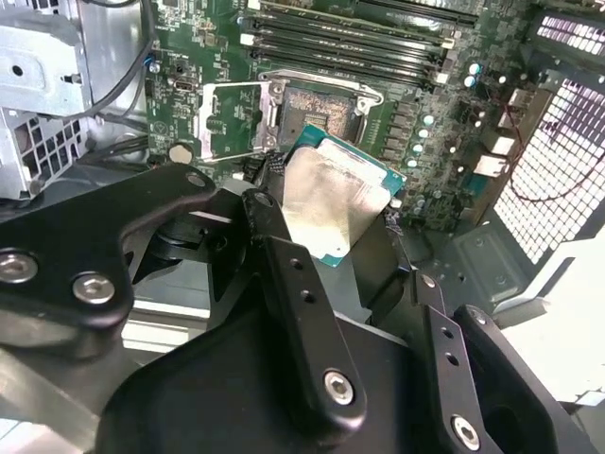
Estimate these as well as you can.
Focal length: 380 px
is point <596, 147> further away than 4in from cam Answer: yes
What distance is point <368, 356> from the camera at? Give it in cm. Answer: About 8.1cm from the camera.
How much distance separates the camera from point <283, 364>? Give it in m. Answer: I'd say 0.067m.
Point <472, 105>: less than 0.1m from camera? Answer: no
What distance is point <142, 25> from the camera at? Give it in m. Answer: About 0.277m from the camera.
